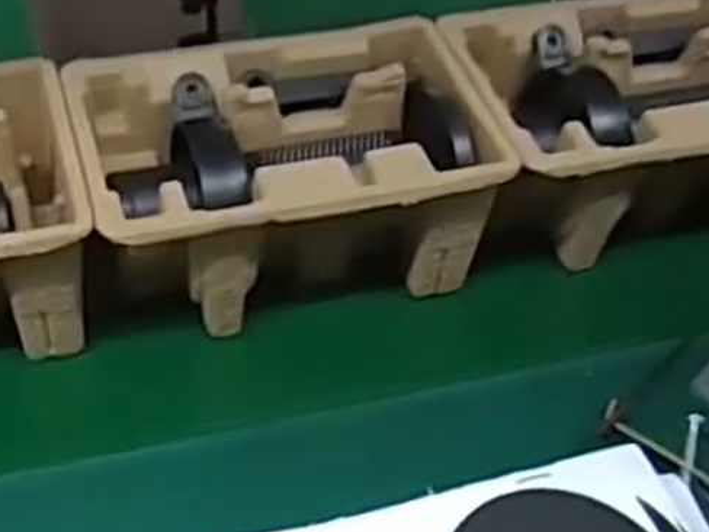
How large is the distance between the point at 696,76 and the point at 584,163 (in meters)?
0.165

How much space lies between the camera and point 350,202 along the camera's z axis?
1.796 ft

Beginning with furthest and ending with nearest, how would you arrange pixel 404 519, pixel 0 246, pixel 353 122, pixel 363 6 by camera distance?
1. pixel 363 6
2. pixel 353 122
3. pixel 0 246
4. pixel 404 519

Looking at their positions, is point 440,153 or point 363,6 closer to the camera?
point 440,153

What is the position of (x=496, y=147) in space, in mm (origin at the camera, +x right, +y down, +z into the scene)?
(76, -64, 590)

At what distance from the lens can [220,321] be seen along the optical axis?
0.602m

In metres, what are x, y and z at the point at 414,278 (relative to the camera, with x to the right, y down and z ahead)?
(0.035, 0.007, 0.640)

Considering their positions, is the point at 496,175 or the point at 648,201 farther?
the point at 648,201

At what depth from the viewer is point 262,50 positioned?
2.090 feet

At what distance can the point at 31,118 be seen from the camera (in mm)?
614

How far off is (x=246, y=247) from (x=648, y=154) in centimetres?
22.1

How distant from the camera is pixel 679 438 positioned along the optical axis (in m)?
0.583

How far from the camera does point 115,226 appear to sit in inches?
20.65

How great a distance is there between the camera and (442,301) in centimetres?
65.3

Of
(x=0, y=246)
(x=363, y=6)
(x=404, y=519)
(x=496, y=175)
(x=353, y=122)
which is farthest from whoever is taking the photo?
(x=363, y=6)

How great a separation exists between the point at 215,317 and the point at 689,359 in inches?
10.60

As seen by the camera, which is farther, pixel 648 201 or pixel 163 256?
pixel 648 201

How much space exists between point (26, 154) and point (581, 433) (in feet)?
1.154

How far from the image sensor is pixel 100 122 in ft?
2.049

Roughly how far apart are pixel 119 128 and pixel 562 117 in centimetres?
25.8

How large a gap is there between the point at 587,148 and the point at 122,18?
343mm

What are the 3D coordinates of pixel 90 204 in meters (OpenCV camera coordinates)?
(-0.132, -0.031, 0.531)

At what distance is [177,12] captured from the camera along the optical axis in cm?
75.2
